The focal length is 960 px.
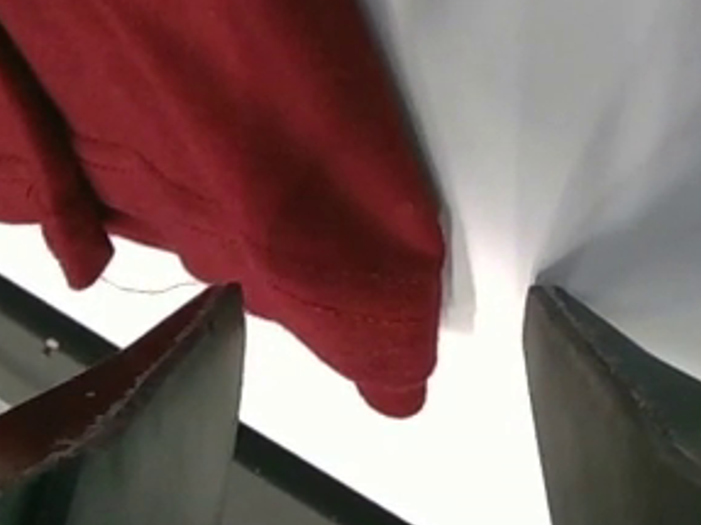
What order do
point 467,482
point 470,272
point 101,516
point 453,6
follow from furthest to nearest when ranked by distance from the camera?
1. point 467,482
2. point 470,272
3. point 453,6
4. point 101,516

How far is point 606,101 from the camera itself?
11.1cm

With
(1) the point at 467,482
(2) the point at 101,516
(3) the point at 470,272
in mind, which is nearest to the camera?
(2) the point at 101,516

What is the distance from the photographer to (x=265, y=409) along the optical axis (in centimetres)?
28.1

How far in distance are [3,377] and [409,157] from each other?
362mm

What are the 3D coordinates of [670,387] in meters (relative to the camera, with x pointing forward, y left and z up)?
(0.098, -0.033, -0.013)

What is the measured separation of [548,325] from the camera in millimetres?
133

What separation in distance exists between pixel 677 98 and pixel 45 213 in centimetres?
15.5

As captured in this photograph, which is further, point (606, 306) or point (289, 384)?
point (289, 384)

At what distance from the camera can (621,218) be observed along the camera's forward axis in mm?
125

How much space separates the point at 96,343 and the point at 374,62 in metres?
0.226

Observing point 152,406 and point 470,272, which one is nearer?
point 152,406

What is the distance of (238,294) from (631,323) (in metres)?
0.059

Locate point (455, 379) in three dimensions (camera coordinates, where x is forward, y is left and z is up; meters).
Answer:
(0.192, -0.021, -0.023)

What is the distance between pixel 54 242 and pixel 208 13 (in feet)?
0.355

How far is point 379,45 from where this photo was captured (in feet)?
0.419

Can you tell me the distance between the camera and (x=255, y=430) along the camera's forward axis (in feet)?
1.024

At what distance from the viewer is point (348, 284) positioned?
6.25 inches

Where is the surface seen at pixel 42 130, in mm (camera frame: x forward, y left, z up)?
(198, 63, 27)

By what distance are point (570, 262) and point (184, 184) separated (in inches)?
2.98

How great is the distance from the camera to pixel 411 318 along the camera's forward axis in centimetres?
15.9

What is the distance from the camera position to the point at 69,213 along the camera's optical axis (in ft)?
0.702
